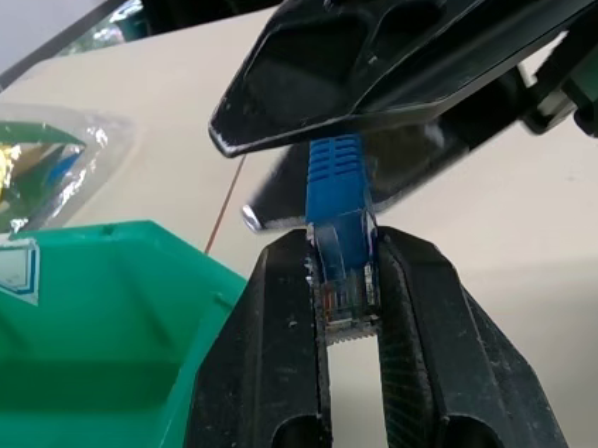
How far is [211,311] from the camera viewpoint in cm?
21.2

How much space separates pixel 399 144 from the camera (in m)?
0.116

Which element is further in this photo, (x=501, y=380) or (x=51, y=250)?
(x=51, y=250)

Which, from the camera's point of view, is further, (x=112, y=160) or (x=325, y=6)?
(x=112, y=160)

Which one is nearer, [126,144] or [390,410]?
[390,410]

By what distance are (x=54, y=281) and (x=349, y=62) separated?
0.191 metres

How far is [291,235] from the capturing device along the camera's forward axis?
0.088m

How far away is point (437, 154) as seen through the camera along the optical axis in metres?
0.119

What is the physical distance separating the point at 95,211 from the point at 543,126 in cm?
31.7

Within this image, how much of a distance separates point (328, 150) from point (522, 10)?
38 millimetres

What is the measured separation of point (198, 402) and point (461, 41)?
0.056 metres

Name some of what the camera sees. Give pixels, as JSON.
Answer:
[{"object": "blue cable", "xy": [339, 170]}]

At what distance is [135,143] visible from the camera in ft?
1.454

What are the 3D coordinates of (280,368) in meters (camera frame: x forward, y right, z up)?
(0.064, -0.002, -0.016)

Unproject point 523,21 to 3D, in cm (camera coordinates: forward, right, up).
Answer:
(7.5, 3.1, 2.8)

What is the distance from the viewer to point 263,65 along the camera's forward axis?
0.086m

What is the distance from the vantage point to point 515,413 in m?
0.061

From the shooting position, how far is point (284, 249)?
3.34 inches
